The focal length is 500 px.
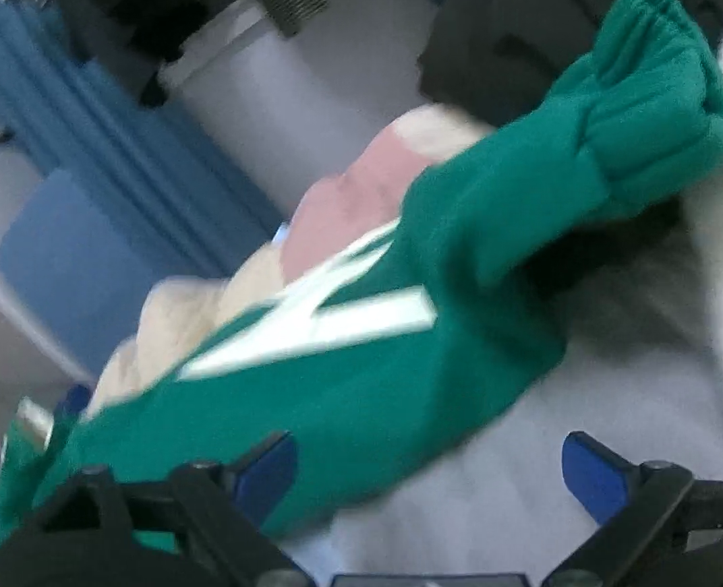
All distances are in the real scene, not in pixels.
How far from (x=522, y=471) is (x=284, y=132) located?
2.090 metres

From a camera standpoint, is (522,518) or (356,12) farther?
(356,12)

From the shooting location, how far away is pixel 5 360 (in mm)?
1305

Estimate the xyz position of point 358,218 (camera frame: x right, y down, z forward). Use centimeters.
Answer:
(-0.3, -6.8, 44.8)

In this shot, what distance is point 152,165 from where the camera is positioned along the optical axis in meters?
1.862

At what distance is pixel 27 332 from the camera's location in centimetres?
127.2

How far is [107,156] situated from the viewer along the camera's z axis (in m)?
1.788

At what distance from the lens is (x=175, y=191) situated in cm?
189.5

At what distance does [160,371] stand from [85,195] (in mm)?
895

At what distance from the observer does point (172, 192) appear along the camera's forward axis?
6.204 feet

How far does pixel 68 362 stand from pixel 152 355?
1093 mm

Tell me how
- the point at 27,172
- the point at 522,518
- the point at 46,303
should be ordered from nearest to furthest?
the point at 522,518
the point at 46,303
the point at 27,172

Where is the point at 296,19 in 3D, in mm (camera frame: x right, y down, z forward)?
(-257, -968, 1574)

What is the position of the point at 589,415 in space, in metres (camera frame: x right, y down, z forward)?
(0.091, 0.049, 0.182)

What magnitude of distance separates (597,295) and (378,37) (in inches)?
79.58

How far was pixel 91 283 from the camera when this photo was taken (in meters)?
1.242

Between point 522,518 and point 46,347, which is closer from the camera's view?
point 522,518

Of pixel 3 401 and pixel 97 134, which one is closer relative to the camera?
pixel 3 401

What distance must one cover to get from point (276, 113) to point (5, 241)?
49.09 inches

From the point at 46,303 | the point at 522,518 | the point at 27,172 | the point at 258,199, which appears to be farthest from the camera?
the point at 258,199

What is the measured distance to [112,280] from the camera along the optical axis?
1.242m

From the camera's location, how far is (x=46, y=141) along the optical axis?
1.726 m

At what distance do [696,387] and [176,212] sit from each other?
2.007 meters
